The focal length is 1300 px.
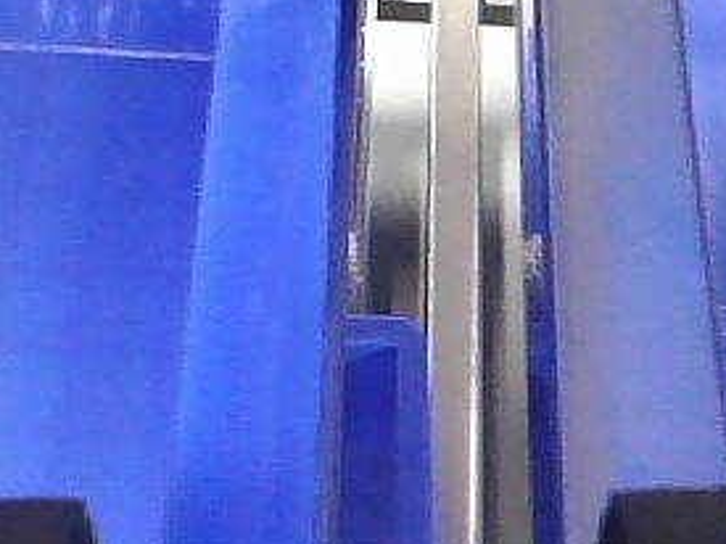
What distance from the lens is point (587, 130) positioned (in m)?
0.325

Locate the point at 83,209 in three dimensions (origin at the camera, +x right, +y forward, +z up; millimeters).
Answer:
(-73, 339, 16)

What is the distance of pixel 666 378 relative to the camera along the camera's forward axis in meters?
0.286

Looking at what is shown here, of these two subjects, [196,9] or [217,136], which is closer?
[217,136]

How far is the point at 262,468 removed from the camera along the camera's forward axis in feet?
0.513

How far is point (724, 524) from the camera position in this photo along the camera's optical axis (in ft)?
0.342

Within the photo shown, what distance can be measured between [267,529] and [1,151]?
218 millimetres

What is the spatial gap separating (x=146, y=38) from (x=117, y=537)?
13.7cm

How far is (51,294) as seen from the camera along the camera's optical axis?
1.072ft

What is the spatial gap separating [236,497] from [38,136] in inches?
8.45

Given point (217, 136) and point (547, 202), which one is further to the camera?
point (547, 202)

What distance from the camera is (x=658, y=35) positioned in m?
0.339

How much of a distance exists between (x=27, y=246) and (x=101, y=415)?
0.172 ft

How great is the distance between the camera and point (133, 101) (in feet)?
1.164

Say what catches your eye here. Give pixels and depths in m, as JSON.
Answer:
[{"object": "blue wall", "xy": [260, 294], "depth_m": 0.166}]

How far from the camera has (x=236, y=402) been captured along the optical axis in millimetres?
161

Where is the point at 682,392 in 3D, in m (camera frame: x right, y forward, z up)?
(0.069, 0.284, -0.026)
